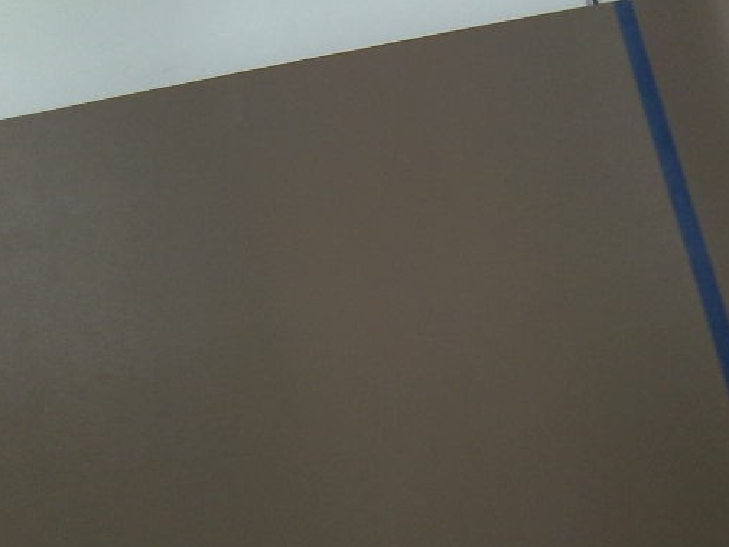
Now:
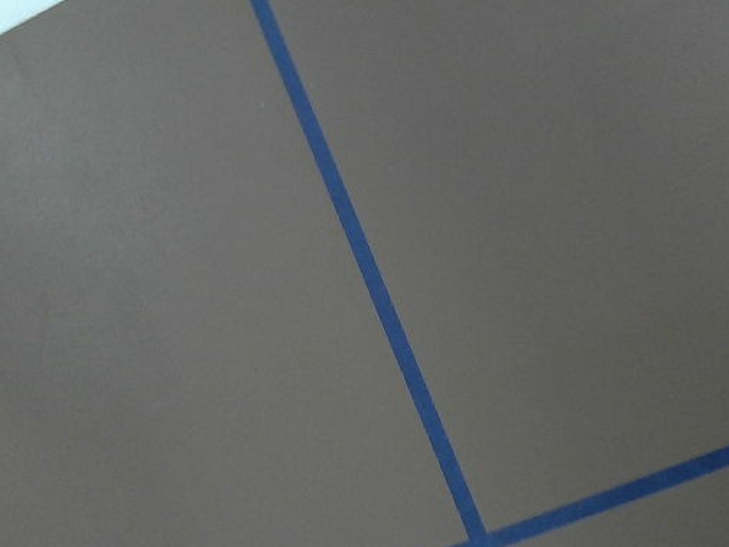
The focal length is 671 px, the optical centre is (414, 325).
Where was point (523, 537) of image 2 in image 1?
out of view
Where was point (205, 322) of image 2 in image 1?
out of view
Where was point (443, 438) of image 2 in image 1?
out of view
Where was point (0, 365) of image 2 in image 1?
out of view
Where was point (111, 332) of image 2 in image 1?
out of view
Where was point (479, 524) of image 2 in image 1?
out of view
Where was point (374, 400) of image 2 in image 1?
out of view
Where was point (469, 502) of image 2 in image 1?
out of view
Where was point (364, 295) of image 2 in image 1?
out of view
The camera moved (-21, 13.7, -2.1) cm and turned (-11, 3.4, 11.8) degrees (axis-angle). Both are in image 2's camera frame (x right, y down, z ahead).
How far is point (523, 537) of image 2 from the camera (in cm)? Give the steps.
Match in image 1: out of view, so can't triangulate
Estimated depth ≈ 36.1 cm
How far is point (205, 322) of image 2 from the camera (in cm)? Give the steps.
Match in image 1: out of view, so can't triangulate
Estimated depth ≈ 38.1 cm
